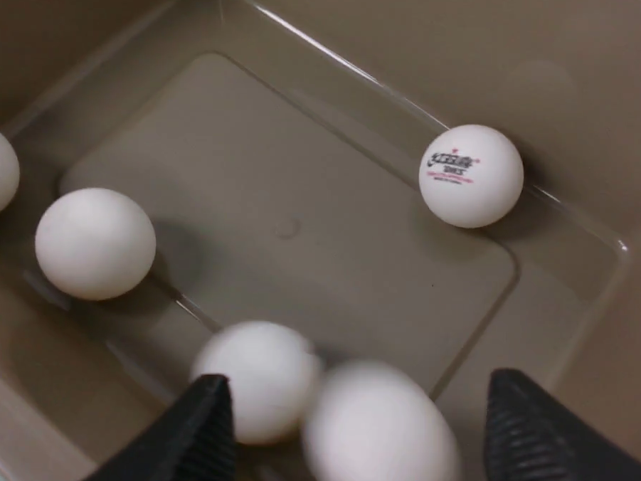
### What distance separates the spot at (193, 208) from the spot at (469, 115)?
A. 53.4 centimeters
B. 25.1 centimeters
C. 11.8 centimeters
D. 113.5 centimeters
C

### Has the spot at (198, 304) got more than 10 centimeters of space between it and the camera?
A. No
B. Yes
B

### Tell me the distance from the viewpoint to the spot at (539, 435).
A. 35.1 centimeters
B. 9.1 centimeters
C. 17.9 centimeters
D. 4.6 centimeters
B

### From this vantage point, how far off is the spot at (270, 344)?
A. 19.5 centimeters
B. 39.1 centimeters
A

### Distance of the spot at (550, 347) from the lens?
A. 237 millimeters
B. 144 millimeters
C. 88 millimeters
A

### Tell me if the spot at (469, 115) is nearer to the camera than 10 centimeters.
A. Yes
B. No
B

